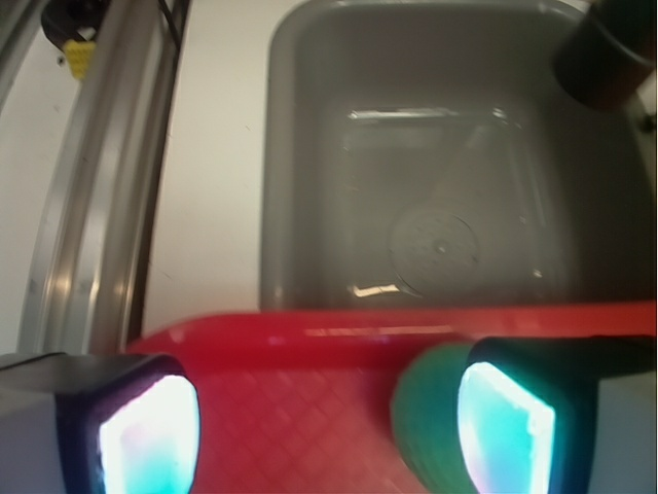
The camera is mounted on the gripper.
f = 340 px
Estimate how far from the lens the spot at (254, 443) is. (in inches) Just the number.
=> 4.2
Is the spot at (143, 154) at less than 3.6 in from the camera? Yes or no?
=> no
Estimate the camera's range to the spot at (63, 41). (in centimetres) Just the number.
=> 17.4
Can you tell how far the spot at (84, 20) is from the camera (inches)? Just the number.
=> 7.0
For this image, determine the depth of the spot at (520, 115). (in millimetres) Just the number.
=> 199
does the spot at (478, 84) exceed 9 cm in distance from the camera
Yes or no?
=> yes
